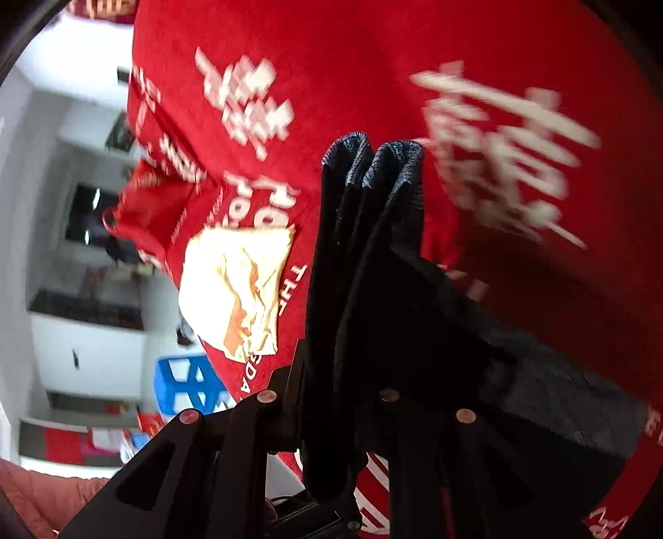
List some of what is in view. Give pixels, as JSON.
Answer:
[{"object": "red cloth", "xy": [498, 49]}]

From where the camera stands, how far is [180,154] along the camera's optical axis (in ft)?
2.761

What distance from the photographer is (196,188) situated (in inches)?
42.75

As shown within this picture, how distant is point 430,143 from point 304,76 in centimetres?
14.7

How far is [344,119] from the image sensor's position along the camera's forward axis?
0.783 ft

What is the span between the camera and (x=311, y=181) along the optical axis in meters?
0.403

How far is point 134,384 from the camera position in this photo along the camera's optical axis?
3269 mm

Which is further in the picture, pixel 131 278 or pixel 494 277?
pixel 131 278

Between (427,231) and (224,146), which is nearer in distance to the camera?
(427,231)

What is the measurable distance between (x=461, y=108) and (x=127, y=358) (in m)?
4.662

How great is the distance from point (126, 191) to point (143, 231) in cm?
26.5

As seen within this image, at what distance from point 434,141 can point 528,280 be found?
0.185 meters

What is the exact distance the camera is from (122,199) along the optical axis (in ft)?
3.080

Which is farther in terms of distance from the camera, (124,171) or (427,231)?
(124,171)

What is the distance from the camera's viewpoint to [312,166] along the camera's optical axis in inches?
14.02

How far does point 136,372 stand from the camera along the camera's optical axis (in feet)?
10.707

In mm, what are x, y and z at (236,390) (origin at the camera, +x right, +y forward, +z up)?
(-197, 503, -237)

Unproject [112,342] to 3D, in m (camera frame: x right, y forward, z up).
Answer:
(-3.301, 2.851, -0.934)
